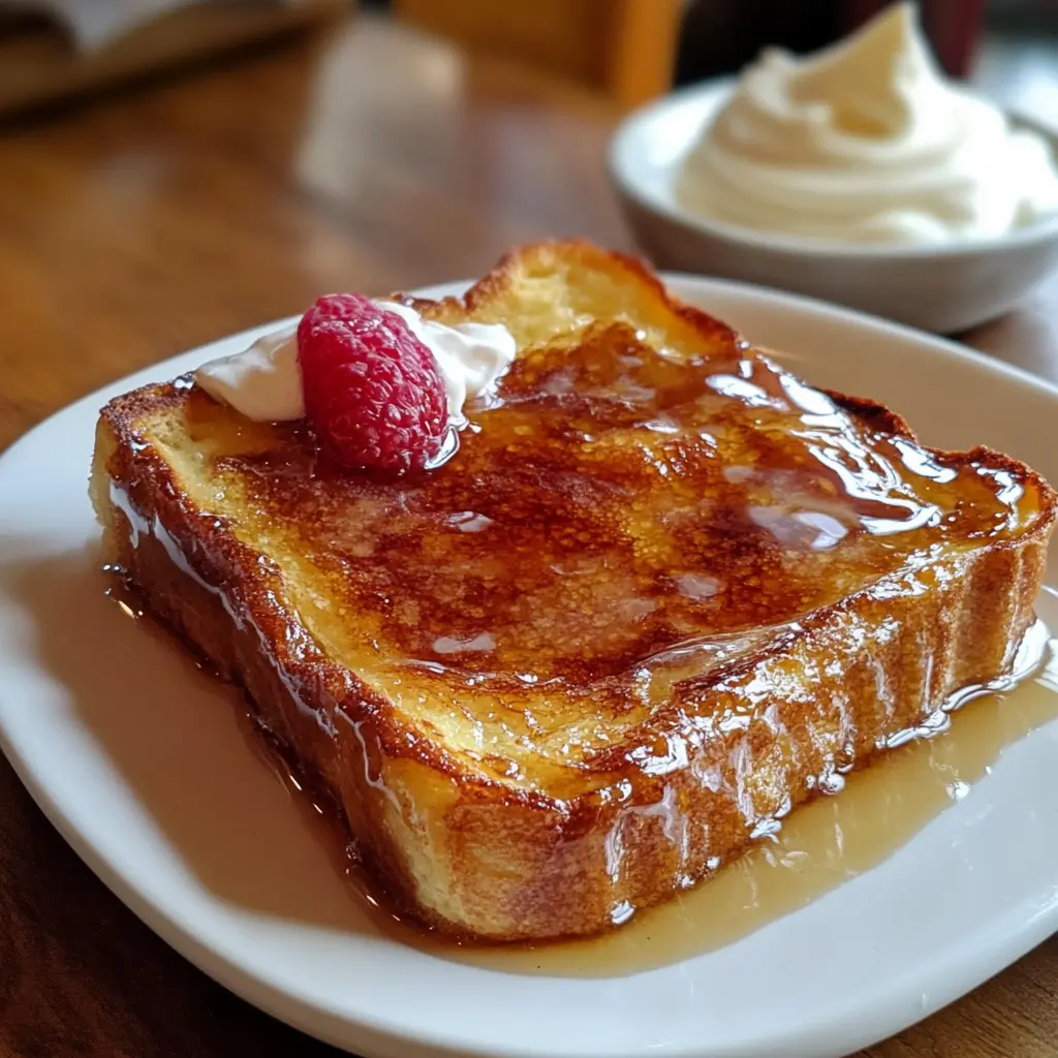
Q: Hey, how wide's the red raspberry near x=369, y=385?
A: 1.8 cm
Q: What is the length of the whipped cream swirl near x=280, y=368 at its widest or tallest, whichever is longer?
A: 4.4 cm
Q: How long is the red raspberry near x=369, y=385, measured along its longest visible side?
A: 2.6 cm
